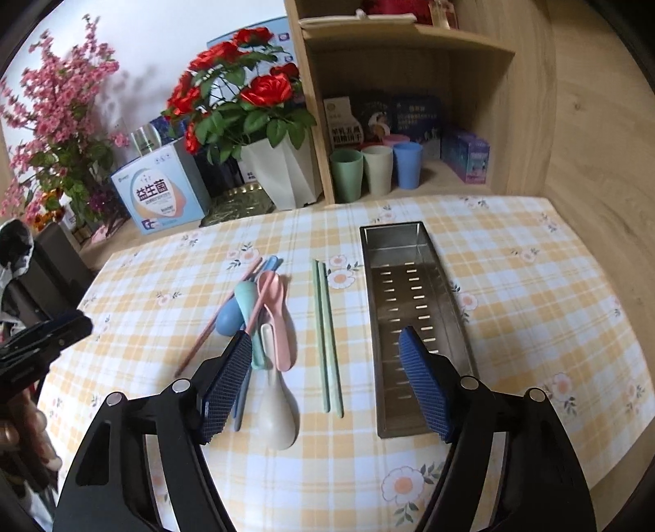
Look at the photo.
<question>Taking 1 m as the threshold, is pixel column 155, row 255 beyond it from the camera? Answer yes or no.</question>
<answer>No</answer>
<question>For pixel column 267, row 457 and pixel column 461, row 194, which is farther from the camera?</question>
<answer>pixel column 461, row 194</answer>
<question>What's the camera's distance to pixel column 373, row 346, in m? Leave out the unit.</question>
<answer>0.227</answer>
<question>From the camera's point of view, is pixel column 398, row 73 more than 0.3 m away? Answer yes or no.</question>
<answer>Yes</answer>
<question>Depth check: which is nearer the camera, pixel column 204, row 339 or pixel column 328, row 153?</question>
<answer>pixel column 204, row 339</answer>
